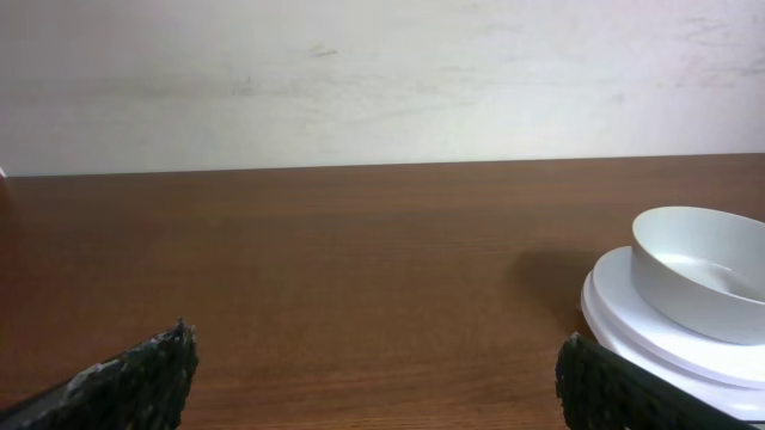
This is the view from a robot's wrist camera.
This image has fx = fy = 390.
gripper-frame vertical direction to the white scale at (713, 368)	down
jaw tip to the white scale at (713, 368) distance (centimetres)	27.5
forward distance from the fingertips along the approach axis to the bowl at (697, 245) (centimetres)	21.1
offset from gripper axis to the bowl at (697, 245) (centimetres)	right by 26.6; down by 9.3
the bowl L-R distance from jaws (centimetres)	right by 26.6
